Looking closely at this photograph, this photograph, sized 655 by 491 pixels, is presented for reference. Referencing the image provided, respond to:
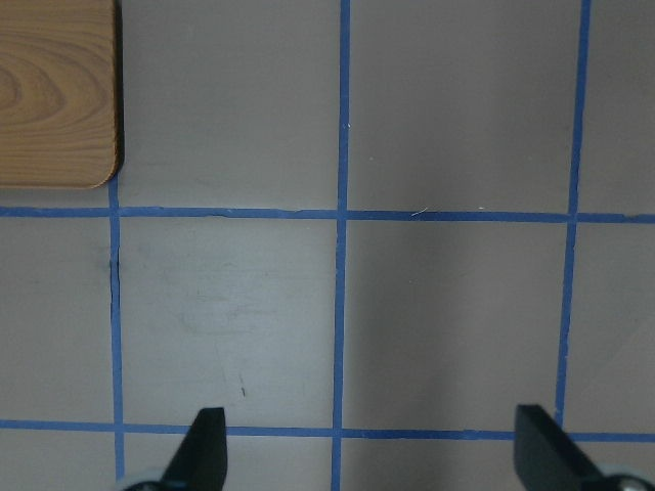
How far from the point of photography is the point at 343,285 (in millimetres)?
505

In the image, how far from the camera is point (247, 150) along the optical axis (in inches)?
19.45

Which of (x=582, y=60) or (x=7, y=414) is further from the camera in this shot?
(x=7, y=414)

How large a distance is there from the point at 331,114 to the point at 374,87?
0.169 feet

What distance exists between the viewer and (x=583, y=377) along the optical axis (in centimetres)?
51.0

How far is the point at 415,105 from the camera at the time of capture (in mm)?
488

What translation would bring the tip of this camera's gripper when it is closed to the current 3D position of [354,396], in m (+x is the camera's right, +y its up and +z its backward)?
(0.013, -0.107, -0.355)

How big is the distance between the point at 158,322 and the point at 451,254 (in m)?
0.32

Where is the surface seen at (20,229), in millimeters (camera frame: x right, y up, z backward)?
(-333, 16, -505)

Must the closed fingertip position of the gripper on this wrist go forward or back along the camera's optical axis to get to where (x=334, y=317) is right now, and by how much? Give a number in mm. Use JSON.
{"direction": "forward", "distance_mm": 348}

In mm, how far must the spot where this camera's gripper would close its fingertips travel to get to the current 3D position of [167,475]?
71

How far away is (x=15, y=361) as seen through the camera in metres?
0.52

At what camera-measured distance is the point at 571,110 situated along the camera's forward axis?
48.6cm

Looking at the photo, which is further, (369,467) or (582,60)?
(369,467)

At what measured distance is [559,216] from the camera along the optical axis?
0.49 metres

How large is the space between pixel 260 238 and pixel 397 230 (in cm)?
14.5

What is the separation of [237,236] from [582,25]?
0.41m

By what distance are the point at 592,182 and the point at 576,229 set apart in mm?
51

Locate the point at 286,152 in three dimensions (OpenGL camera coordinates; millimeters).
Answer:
(-48, 96, -494)

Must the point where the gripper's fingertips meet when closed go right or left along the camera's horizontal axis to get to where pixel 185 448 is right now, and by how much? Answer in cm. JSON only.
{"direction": "left", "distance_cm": 4.9}

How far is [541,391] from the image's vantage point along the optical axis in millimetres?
511

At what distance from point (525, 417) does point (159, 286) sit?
44.2cm

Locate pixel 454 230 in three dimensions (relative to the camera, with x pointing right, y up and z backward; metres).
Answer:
(0.129, 0.015, -0.498)

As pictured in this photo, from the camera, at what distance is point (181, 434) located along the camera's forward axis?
522 millimetres
